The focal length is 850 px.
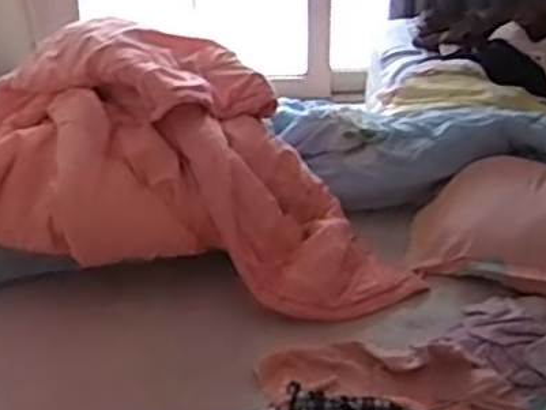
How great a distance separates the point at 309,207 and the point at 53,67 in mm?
589

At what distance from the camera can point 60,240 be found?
61.32 inches

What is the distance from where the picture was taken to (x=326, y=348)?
152.8 cm

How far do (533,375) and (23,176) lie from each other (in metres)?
0.970

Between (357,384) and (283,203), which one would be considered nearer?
(357,384)

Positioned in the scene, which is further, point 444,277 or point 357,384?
point 444,277

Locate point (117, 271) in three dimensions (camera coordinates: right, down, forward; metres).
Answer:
(-0.293, 0.127, 1.644)

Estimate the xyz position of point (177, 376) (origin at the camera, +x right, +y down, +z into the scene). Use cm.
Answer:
(-17.4, 31.6, 158.5)

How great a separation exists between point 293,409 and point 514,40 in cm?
151.8

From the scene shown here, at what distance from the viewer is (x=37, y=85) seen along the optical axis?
1.763 meters

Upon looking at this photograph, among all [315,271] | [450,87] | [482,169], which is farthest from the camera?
[450,87]

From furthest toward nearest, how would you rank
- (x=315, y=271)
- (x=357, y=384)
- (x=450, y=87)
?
1. (x=450, y=87)
2. (x=315, y=271)
3. (x=357, y=384)

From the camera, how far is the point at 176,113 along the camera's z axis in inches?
65.83

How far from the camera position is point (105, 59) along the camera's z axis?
5.548ft

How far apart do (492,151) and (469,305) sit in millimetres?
408

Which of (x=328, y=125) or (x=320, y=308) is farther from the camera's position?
(x=328, y=125)

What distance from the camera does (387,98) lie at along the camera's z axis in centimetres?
232.7

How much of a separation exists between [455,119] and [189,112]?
0.592 meters

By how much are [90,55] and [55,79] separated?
100 mm

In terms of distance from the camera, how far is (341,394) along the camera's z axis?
144.0 cm

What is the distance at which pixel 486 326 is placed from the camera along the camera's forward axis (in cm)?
154.5

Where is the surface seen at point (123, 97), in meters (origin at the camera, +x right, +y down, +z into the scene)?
(-0.292, -0.211, 1.701)

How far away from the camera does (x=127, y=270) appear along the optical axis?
1.645m
